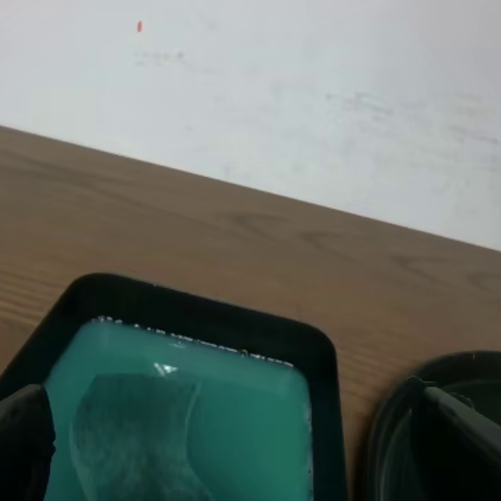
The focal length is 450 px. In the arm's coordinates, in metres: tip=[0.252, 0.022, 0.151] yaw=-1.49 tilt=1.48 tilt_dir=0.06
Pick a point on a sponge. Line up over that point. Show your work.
Sponge: pixel (134, 432)
Spot straight below the gripper: below the image
Error right in the image ≈ -0.021 m
Error up in the image ≈ 0.088 m
Image right, in the arm's axes = (cos(yaw), sin(yaw)) = (cos(-1.49), sin(-1.49)) = (0.081, -0.997)
Image up, in the arm's axes = (-sin(yaw), cos(yaw)) = (0.997, 0.081)
Move = error right × image right + error up × image up = -0.021 × (0.081, -0.997) + 0.088 × (0.997, 0.081) = (0.086, 0.028) m
Target = tip + move = (0.252, 0.022) + (0.086, 0.028) = (0.338, 0.050) m
Length of the move = √(0.086² + 0.028²) = 0.090 m
Already lined up (within 0.02 m)? 0.090 ≥ 0.02, so no
